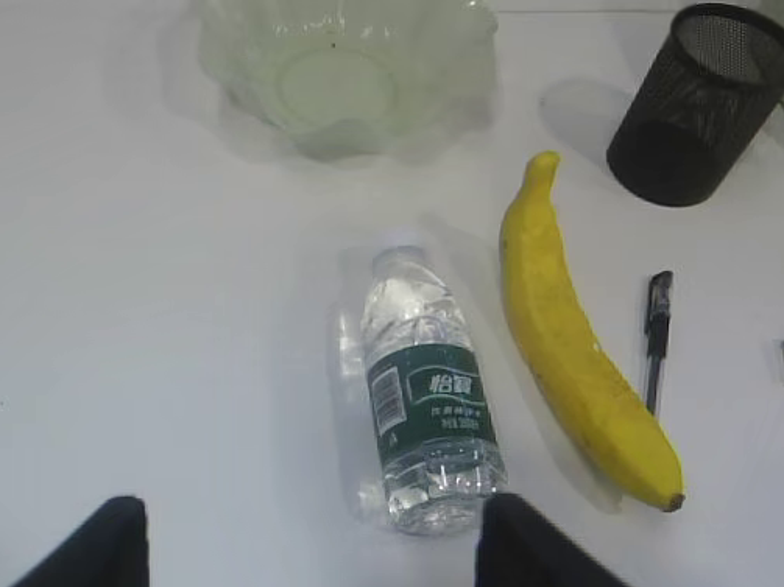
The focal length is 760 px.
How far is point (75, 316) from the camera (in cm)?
45.4
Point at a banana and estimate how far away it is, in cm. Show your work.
Position in the image: (603, 416)
Opposite edges: (516, 196), (634, 496)
Size in the image = √((634 - 516)² + (496 - 196)²) = 322 px
True size ≈ 17.6 cm
Distance = focal length × true size / size in the image = 760 × 17.6 / 322 = 41.5 cm
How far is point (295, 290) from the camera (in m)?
0.47
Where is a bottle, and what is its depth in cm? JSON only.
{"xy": [441, 460], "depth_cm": 35.8}
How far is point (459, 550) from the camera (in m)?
0.39
